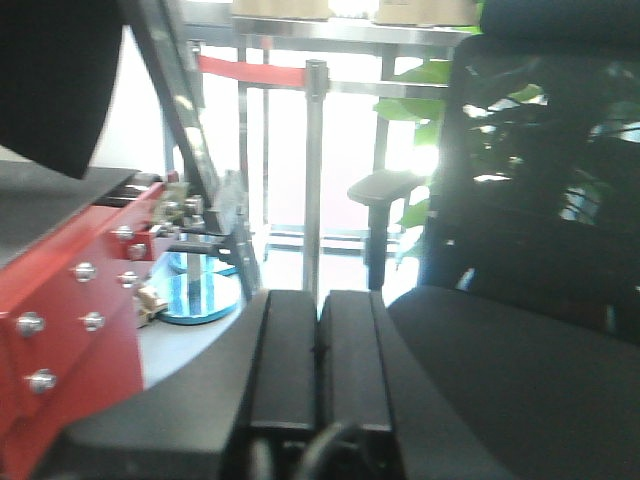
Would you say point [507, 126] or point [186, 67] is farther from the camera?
point [507, 126]

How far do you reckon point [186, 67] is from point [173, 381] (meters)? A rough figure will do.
0.54

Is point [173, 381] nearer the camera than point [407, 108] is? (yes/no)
yes

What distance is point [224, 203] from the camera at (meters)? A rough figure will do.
0.74

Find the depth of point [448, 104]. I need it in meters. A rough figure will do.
0.98

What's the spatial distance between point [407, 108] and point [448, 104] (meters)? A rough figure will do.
0.41

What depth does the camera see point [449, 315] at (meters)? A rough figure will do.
0.89

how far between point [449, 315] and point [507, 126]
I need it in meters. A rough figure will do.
0.37

